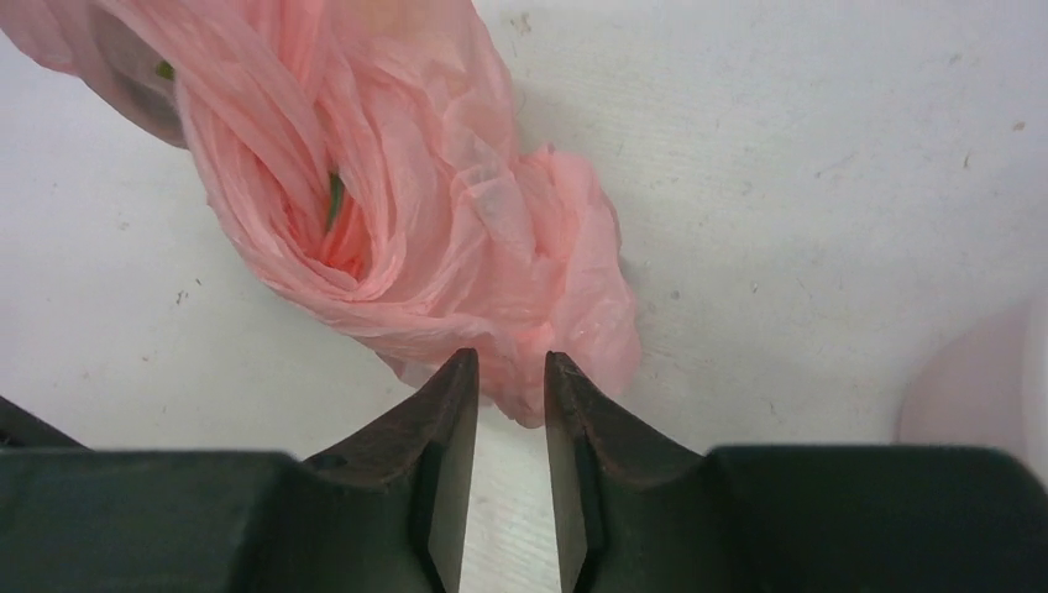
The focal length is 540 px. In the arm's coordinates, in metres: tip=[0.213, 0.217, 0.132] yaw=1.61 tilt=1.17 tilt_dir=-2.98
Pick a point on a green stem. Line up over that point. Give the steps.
Green stem: pixel (334, 199)
Spot straight below the gripper: (519, 367)
Error right in the image ≈ -0.055 m
Error up in the image ≈ 0.052 m
Image right, in the arm's axes = (cos(yaw), sin(yaw)) = (cos(1.61), sin(1.61)) = (-0.039, 0.999)
Image up, in the arm's axes = (-sin(yaw), cos(yaw)) = (-0.999, -0.039)
Move = error right × image right + error up × image up = -0.055 × (-0.039, 0.999) + 0.052 × (-0.999, -0.039) = (-0.050, -0.057) m
New position = tip + move = (0.213, 0.217) + (-0.050, -0.057) = (0.163, 0.160) m
Distance to move = √((-0.050)² + (-0.057)²) = 0.076 m
Lined up already (within 0.02 m)? 0.076 ≥ 0.02, so no
